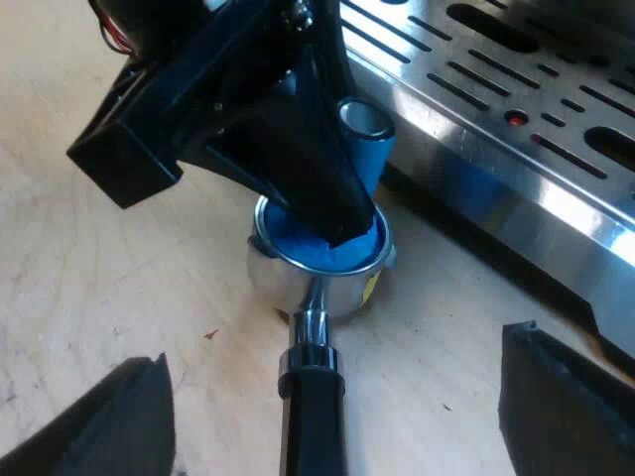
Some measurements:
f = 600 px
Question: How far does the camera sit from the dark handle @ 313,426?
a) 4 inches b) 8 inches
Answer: b

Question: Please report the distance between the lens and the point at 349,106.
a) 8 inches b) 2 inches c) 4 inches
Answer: a

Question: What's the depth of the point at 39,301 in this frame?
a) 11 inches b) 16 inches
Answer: a

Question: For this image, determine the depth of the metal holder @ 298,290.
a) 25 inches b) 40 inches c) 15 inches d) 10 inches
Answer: d

